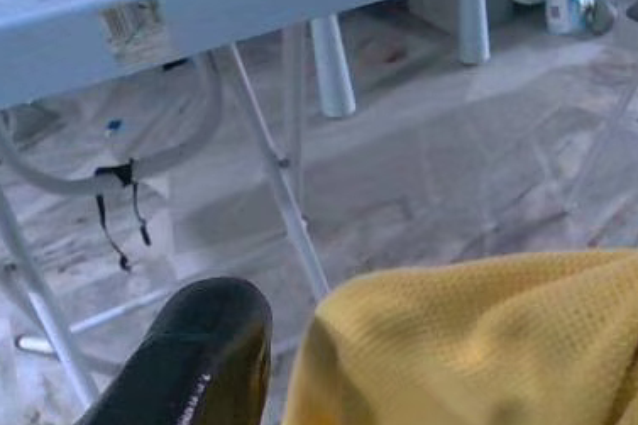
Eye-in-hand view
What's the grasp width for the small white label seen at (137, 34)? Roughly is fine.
3 centimetres
